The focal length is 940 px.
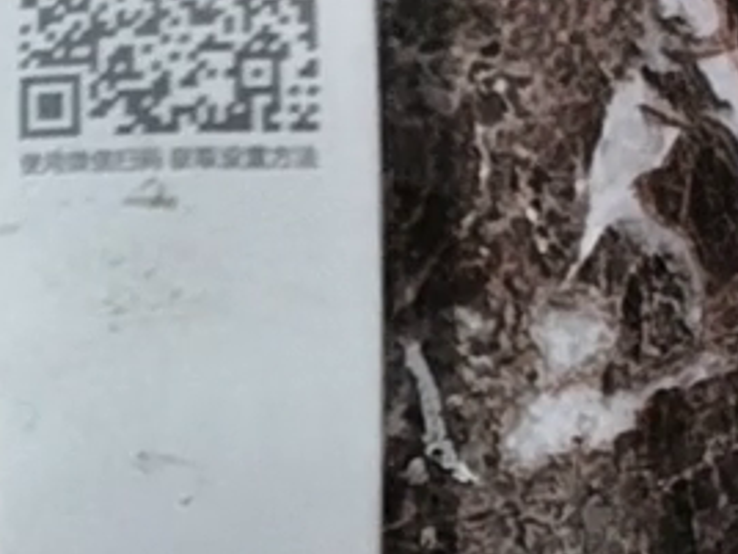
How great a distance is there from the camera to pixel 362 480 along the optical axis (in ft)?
0.258

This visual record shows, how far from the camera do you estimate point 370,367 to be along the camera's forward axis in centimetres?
7.8

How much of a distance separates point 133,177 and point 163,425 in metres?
0.021

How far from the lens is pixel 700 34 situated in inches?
3.94

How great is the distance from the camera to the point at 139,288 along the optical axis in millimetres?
76

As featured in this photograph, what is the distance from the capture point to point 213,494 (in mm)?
77

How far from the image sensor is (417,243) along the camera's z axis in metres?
0.099

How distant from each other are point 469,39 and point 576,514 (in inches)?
2.08

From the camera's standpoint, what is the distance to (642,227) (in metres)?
0.101

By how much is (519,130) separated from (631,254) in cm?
1.8

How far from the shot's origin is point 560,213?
100 mm

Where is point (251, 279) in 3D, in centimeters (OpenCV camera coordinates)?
(-1.0, 0.0, 7.7)

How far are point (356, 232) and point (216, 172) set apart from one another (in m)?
0.012

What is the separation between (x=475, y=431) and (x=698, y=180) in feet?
0.122

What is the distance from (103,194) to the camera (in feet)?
0.246

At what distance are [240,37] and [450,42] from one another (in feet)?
0.098

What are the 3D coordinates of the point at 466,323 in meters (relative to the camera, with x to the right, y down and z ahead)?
(0.010, 0.005, 0.100)

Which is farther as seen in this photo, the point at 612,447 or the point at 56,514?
the point at 612,447

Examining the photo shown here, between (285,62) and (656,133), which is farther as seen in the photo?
(656,133)

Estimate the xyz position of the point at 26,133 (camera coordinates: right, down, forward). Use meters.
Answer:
(-0.028, -0.012, 0.074)

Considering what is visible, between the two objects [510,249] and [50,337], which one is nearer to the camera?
[50,337]
